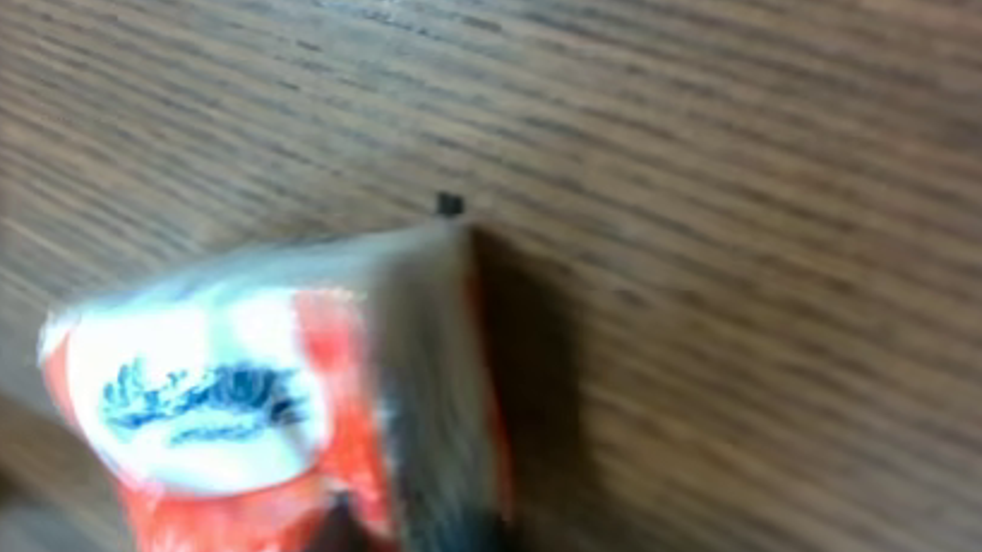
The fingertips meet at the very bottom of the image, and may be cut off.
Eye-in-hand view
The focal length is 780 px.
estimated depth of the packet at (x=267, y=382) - 8.4 cm
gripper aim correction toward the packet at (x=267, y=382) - 1.6 cm left / 2.4 cm up
